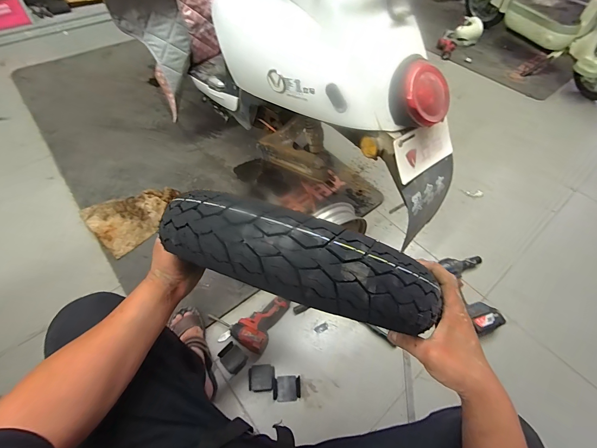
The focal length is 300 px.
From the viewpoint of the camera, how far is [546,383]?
48.07 inches

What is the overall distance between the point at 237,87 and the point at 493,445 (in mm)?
1048

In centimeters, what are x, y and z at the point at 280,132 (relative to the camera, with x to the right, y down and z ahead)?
(-6.1, -30.4, 101.2)

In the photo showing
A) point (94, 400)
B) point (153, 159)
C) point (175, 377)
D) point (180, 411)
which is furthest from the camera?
point (153, 159)

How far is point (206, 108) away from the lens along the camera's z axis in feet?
5.168

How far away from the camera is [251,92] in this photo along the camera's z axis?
0.967m

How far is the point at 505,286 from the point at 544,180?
0.793 m

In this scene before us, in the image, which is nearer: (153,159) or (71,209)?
(71,209)

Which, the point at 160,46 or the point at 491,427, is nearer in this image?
the point at 491,427

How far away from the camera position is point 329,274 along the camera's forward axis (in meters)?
0.261

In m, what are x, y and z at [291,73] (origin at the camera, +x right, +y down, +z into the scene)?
(-0.018, -0.366, 0.740)

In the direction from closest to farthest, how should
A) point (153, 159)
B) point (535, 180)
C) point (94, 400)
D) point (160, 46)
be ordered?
point (94, 400), point (160, 46), point (153, 159), point (535, 180)

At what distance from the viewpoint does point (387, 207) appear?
129.3 cm

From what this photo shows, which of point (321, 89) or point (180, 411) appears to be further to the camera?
point (321, 89)

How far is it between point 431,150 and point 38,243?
1.376 metres

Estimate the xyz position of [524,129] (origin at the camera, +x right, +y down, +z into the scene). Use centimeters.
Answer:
(134.2, -56.0, 181.0)

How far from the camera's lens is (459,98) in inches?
78.76

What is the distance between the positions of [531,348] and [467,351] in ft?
4.358

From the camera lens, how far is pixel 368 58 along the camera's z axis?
68.3 cm

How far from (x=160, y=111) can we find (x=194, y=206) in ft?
5.224

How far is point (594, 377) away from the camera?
1.029 m

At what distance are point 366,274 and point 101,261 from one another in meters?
1.103

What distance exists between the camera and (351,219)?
89.9 centimetres
